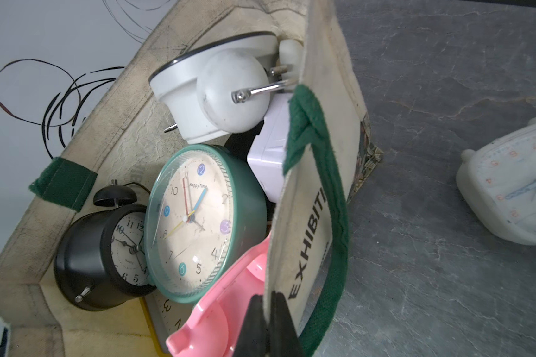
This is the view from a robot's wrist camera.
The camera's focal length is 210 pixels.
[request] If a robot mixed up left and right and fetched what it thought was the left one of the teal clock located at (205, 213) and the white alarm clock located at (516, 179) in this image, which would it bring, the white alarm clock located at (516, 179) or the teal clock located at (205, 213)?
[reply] The white alarm clock.
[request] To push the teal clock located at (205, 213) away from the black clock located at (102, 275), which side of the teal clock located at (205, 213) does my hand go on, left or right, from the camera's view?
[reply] Left.
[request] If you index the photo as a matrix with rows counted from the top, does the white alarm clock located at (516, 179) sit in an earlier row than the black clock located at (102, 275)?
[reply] Yes.
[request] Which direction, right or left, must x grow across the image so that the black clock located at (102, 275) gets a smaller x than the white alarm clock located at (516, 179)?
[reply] Right.
